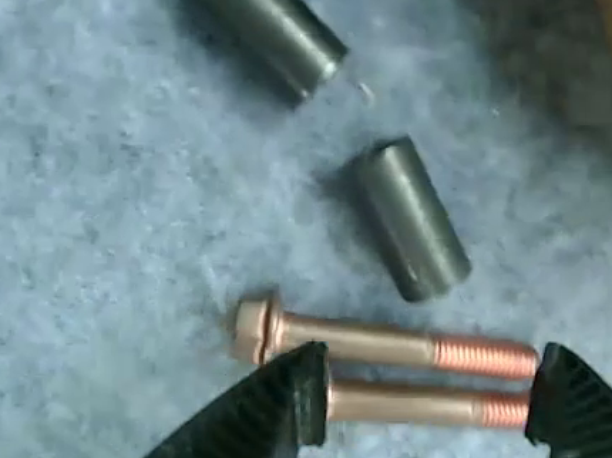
What distance separates the surface at column 121, row 242 from the camera (cm)? No need to be exact. Answer in a sentence.
The surface at column 121, row 242 sits 16 cm from the camera.
Estimate the camera's range to the surface at column 258, row 27. Use cm. No need to be exact. Answer in a sentence.
The range from the camera to the surface at column 258, row 27 is 13 cm.
please estimate depth for the surface at column 219, row 235
Use cm. No need to be exact. Answer in a sentence.
The surface at column 219, row 235 sits 16 cm from the camera.
distance the surface at column 127, row 138 and the surface at column 198, row 363
Use cm. No need to be exact. Answer in a sentence.
Taking depth into account, the surface at column 127, row 138 and the surface at column 198, row 363 are 6 cm apart.
If I drew a straight line from the surface at column 177, row 411 to the surface at column 219, row 235, how long would it be (cm)? No need to be exact. Answer in a sentence.
Going straight from the surface at column 177, row 411 to the surface at column 219, row 235 covers 5 cm.
i need the depth for the surface at column 382, row 403
Use cm. No need to be exact. Answer in a sentence.
The range from the camera to the surface at column 382, row 403 is 15 cm.
Tell me how far into the scene the surface at column 177, row 411 sits, measured from the camera. Use cm. No need to be exact. Answer in a sentence.
In camera coordinates, the surface at column 177, row 411 has a depth of 17 cm.
I'd like the distance from the camera to the surface at column 198, row 363. Use cm. No need to be exact. Answer in a sentence.
From the lens, the surface at column 198, row 363 is about 16 cm away.
